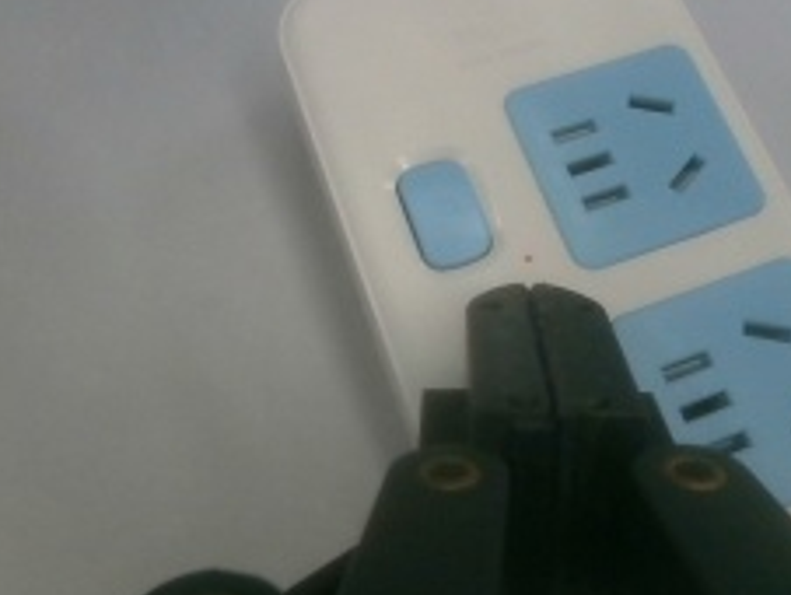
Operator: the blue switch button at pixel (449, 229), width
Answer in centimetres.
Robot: 1.2 cm
